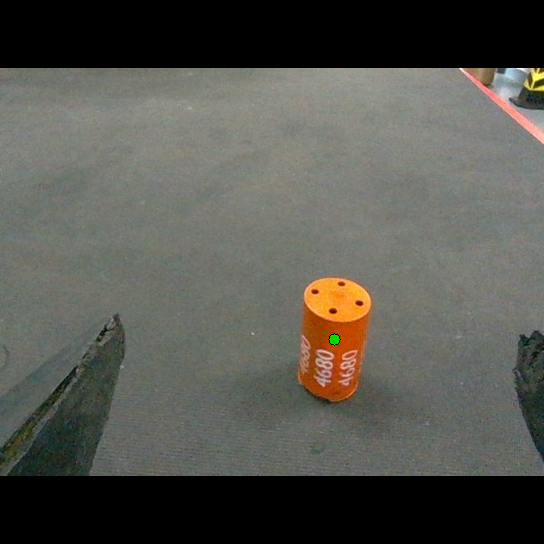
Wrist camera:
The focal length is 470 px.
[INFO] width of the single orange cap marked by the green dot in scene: 4 cm
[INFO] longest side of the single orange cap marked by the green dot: 9 cm
